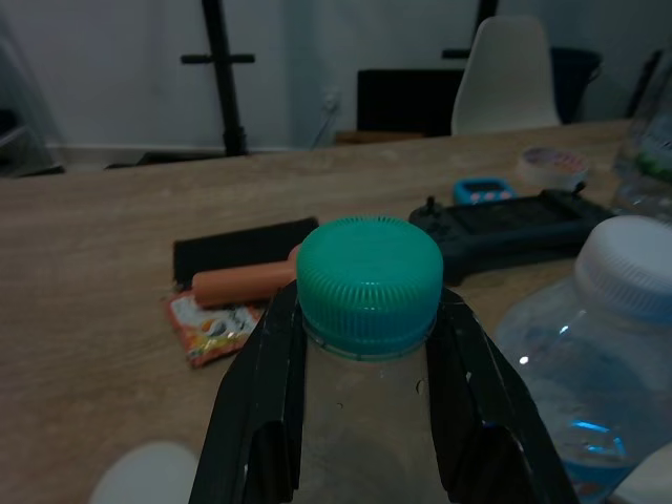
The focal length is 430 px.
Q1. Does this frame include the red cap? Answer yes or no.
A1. No.

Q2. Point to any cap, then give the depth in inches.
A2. (368, 279), 2.9 inches

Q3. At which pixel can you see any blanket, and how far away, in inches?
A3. Blanket not found.

